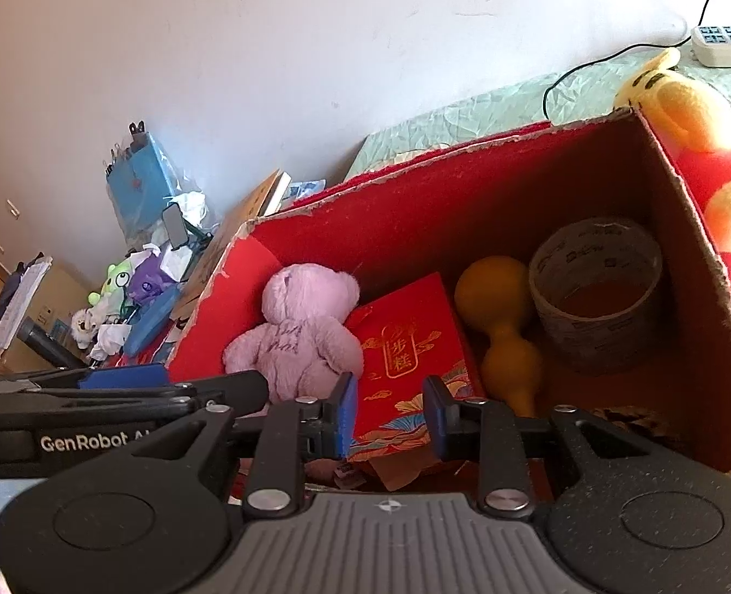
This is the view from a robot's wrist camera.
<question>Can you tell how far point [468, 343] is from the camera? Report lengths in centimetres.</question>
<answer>About 25.6 cm.</answer>
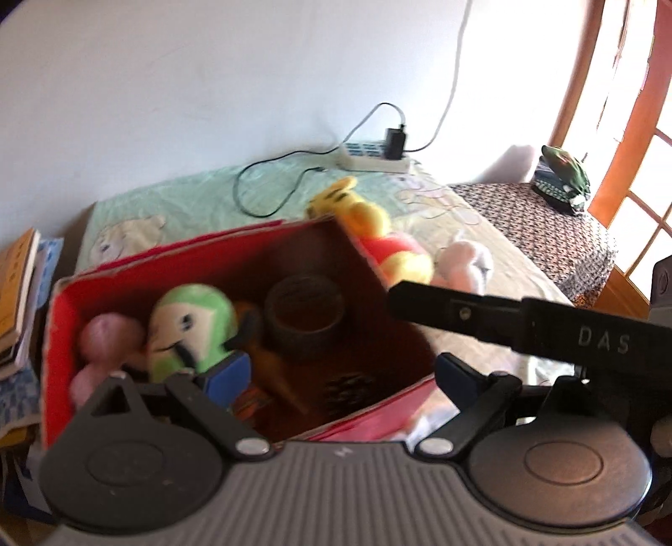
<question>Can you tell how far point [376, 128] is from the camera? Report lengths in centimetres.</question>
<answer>About 73.9 cm.</answer>
